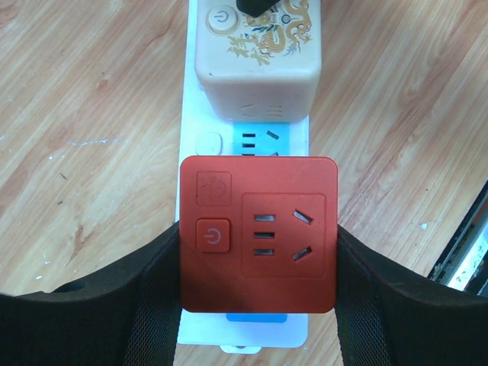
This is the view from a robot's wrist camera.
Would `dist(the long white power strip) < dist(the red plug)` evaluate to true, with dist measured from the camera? no
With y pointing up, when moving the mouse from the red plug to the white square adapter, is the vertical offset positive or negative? positive
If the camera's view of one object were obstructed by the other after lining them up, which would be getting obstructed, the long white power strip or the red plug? the long white power strip
